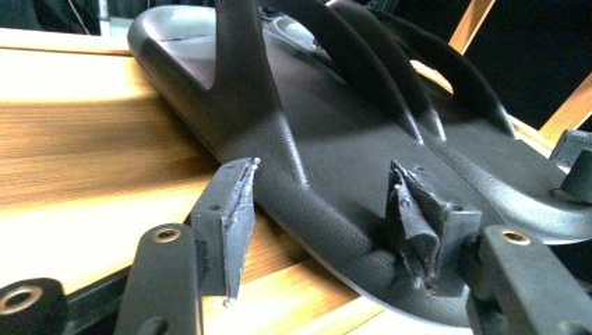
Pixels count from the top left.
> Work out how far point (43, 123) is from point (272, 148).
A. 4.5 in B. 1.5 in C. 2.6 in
A.
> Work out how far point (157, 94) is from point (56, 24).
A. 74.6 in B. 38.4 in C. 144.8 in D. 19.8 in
A.
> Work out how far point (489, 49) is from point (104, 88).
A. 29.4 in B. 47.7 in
B.
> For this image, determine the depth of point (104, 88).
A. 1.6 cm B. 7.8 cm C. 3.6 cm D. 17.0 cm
D.
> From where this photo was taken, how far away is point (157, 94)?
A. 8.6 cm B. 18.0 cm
B.
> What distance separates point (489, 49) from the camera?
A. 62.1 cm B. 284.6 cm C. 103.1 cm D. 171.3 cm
C.
